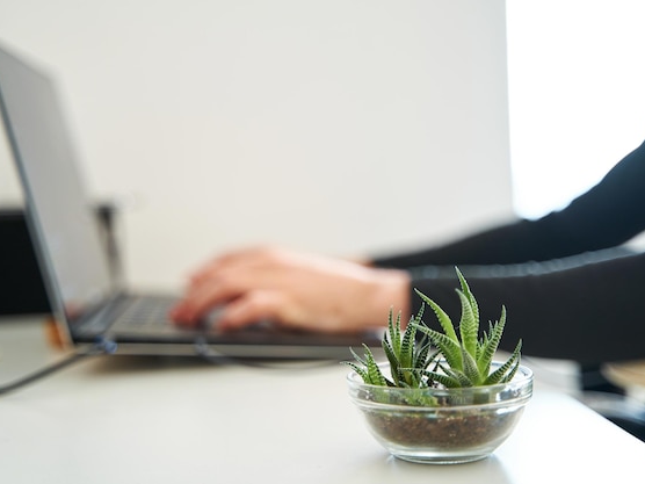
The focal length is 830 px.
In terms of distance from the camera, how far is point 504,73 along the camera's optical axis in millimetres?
1836

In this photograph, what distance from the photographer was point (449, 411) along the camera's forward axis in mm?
462

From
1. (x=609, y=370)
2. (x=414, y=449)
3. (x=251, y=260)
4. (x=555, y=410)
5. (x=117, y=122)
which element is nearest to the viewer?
(x=414, y=449)

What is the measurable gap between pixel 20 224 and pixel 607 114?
47.3 inches

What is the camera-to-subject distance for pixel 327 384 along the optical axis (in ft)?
2.54

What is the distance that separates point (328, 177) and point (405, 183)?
17 cm

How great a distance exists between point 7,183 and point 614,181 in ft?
4.13

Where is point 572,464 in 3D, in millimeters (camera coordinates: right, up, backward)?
(148, -132, -492)

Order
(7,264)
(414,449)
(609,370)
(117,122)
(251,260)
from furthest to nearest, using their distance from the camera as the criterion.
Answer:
(117,122) > (7,264) > (251,260) > (609,370) > (414,449)

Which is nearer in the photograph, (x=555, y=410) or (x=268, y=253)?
(x=555, y=410)

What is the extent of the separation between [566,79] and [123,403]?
1443 mm

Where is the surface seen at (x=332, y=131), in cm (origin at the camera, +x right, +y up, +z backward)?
(2, 24, -182)

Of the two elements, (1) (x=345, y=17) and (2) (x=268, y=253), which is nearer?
(2) (x=268, y=253)

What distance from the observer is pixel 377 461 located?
1.67 ft

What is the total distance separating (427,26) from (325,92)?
0.27 metres

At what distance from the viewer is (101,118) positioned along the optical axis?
1.78m

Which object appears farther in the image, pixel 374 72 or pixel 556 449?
pixel 374 72

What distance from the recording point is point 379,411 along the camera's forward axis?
482 mm

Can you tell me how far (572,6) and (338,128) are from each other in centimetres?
57

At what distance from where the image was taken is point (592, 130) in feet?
5.94

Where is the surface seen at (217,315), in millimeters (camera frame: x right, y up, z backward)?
(-130, -91, -1028)

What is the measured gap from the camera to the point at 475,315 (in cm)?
48

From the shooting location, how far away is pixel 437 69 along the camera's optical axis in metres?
1.83
